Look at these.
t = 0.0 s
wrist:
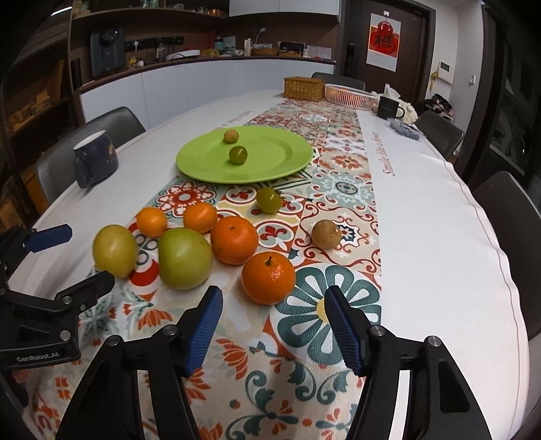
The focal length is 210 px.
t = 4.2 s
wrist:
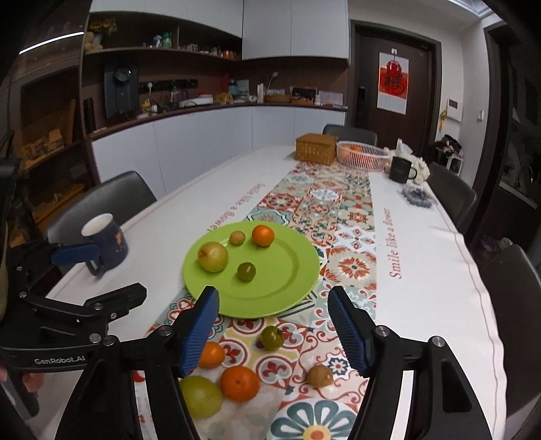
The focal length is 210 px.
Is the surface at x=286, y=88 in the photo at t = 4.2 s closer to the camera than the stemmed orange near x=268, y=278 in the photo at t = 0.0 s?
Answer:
nope
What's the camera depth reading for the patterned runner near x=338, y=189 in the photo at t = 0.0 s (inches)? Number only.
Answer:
11
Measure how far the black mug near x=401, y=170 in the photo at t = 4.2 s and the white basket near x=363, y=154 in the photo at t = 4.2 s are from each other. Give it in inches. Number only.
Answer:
7
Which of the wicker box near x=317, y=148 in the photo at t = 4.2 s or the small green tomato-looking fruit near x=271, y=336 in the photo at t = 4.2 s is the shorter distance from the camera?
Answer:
small green tomato-looking fruit
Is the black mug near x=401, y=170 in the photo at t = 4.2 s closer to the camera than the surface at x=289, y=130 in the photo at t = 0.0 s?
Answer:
nope
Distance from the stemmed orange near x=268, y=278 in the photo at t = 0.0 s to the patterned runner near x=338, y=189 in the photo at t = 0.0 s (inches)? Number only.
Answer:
7
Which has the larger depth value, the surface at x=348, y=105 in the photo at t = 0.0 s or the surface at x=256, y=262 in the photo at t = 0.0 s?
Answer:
surface at x=348, y=105 in the photo at t = 0.0 s
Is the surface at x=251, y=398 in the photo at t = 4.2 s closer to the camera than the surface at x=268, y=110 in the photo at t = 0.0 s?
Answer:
yep
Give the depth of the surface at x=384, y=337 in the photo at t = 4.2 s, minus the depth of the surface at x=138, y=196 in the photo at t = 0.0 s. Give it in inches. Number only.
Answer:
-7
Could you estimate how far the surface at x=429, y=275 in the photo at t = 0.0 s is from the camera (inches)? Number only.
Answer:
7
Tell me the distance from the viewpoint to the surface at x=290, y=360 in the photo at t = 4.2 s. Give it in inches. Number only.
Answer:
9
